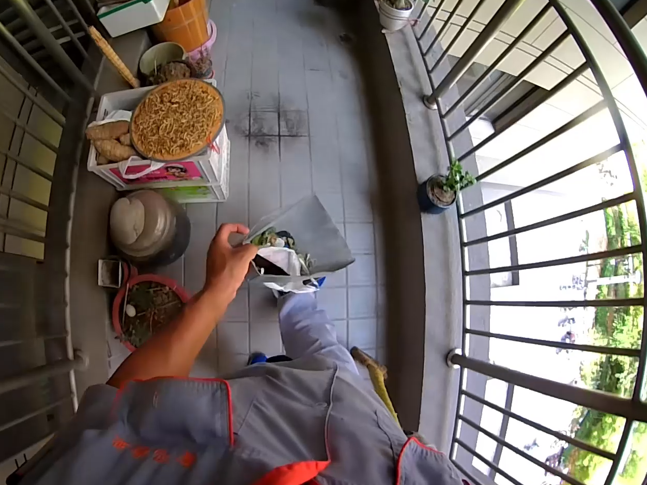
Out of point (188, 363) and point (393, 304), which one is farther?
point (393, 304)

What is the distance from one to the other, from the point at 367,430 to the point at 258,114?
5.206 feet

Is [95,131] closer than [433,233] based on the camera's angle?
Yes

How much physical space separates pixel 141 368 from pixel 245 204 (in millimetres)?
1163

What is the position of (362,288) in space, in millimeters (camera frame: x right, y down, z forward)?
(196, 223, 1548)

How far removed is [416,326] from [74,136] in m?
1.734

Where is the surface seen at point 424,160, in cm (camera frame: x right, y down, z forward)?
(47.2, -37.4, 138.0)

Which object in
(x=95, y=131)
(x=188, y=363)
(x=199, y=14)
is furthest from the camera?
(x=199, y=14)

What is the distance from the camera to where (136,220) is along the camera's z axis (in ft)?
3.105

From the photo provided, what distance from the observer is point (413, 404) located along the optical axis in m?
1.305

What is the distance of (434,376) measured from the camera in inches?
48.57

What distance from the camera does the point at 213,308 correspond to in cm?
45.8

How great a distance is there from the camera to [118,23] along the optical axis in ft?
3.829

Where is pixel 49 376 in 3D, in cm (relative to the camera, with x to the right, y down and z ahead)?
(-106.9, 55.0, 82.3)

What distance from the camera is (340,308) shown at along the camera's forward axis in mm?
1500

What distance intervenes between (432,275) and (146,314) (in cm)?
119.2

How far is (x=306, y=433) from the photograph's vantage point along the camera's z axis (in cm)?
26.1

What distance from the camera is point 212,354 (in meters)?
1.289

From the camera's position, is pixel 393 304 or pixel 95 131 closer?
pixel 95 131

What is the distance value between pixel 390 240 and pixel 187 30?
4.814 ft

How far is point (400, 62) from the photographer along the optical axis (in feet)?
4.779

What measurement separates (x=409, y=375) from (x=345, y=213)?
2.798 ft

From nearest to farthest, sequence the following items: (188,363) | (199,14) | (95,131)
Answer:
(188,363)
(95,131)
(199,14)
